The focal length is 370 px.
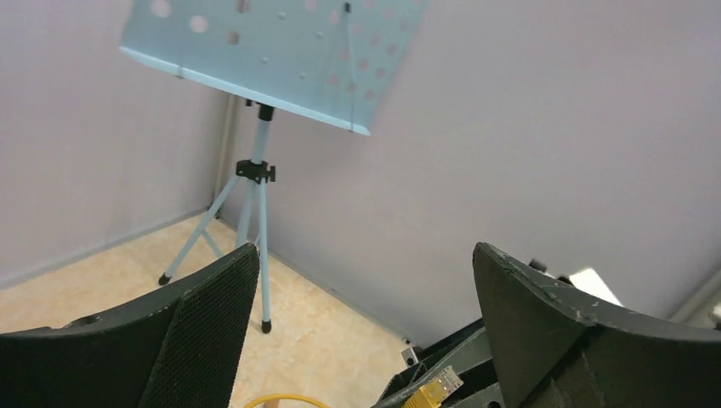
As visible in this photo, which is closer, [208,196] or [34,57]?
[34,57]

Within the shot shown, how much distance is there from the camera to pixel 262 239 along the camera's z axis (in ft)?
2.237

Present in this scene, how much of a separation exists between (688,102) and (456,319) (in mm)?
569

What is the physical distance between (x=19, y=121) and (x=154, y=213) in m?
0.356

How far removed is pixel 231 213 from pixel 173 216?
14.8 cm

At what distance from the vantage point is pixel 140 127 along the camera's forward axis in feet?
2.483

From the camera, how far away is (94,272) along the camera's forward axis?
2.367 feet

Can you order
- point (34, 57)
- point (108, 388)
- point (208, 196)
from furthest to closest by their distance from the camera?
1. point (208, 196)
2. point (34, 57)
3. point (108, 388)

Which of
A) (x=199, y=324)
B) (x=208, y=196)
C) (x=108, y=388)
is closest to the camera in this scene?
(x=108, y=388)

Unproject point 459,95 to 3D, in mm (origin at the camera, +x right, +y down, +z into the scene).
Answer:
(172, -201, 678)

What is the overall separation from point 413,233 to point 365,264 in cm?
15.5

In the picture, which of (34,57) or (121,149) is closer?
(34,57)

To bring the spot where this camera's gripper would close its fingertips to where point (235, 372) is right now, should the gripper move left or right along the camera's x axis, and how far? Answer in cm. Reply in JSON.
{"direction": "left", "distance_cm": 4.4}

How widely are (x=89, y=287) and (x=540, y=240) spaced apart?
2.821 ft

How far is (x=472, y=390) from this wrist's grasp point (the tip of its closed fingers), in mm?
143

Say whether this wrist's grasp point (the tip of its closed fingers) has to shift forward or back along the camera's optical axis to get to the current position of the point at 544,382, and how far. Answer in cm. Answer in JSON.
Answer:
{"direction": "back", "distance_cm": 6.0}

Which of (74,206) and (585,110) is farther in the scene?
(74,206)

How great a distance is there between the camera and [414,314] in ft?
2.843

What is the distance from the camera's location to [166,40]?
440 mm

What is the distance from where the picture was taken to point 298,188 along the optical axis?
2.974 feet

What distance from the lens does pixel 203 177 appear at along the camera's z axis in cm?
98.4

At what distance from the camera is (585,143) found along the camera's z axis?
61.3 centimetres

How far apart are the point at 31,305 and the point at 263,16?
0.627 m

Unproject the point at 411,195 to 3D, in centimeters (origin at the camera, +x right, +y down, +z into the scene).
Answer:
(9.5, -1.7, 78.1)

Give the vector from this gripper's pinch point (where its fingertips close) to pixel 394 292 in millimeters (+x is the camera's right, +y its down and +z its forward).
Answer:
(68, 191, 724)

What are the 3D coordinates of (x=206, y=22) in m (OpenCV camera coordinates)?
(-0.201, -0.228, 0.457)

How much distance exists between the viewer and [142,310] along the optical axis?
8.0 cm
